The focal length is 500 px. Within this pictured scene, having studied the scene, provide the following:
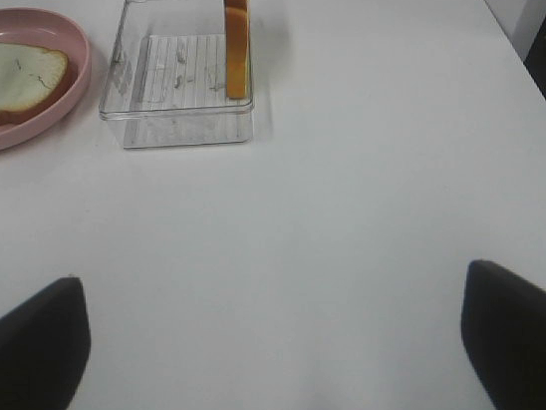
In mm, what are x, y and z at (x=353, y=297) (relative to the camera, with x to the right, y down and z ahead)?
(57, 66, 360)

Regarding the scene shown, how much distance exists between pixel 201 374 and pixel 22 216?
0.665ft

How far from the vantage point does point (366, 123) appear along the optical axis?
466 mm

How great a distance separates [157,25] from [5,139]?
0.21m

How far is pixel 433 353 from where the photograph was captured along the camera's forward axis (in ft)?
1.10

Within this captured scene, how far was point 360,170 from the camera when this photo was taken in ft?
1.42

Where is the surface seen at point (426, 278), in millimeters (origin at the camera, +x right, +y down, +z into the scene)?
(111, 53, 368)

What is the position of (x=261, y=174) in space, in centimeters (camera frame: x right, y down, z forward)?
(-1.0, -2.7, 43.1)

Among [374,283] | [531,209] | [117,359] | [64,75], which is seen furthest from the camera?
[64,75]

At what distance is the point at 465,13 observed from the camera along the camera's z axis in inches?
22.39

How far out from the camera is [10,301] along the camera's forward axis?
0.36m

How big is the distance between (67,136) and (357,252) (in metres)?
0.29

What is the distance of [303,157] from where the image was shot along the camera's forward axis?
442mm

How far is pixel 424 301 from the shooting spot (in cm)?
35.7

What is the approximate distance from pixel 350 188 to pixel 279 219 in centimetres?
6.8

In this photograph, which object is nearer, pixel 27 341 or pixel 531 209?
pixel 27 341

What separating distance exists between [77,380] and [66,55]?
1.510 feet

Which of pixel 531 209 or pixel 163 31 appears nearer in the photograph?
pixel 531 209

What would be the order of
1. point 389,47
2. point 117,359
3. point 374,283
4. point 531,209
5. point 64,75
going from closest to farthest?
point 117,359 < point 374,283 < point 531,209 < point 64,75 < point 389,47

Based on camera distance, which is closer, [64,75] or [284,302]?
[284,302]

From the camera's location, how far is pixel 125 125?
426 mm

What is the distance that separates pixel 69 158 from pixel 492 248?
362 millimetres

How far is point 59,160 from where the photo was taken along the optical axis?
446mm
